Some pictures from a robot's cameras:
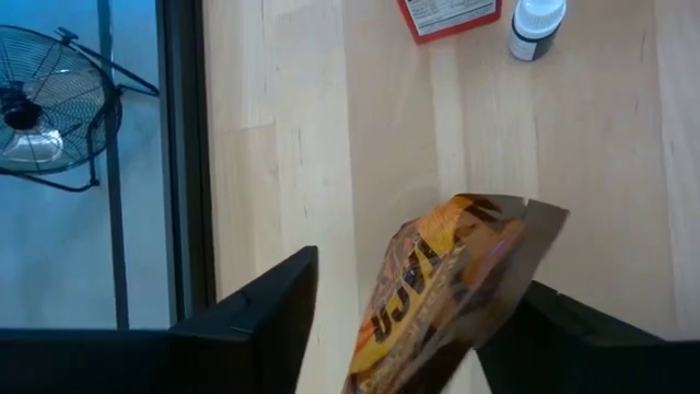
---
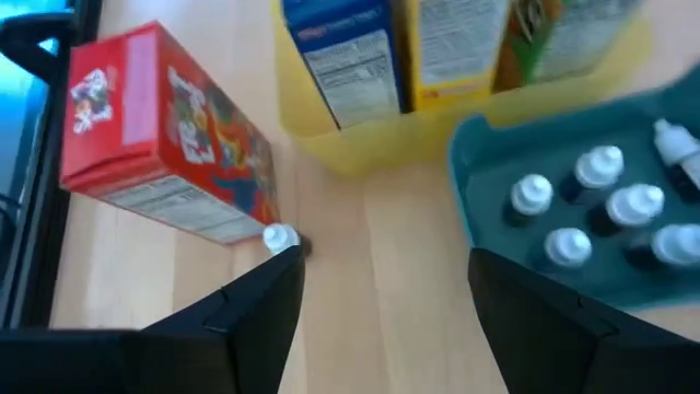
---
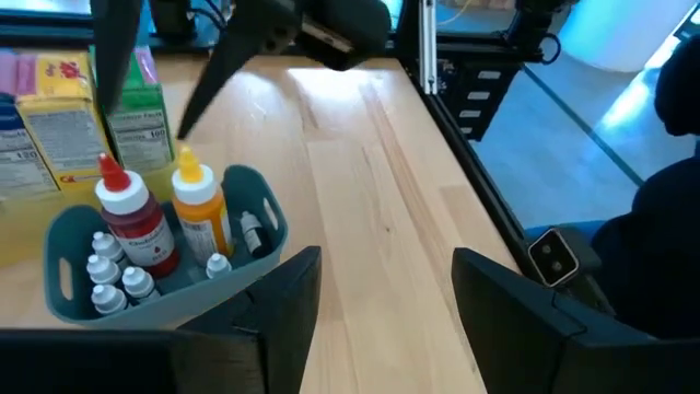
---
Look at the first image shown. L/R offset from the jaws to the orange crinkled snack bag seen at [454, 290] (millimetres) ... right: 11
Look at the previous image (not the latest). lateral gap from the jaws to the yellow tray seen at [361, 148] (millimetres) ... left: 6
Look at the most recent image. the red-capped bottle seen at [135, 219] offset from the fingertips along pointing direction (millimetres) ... 122
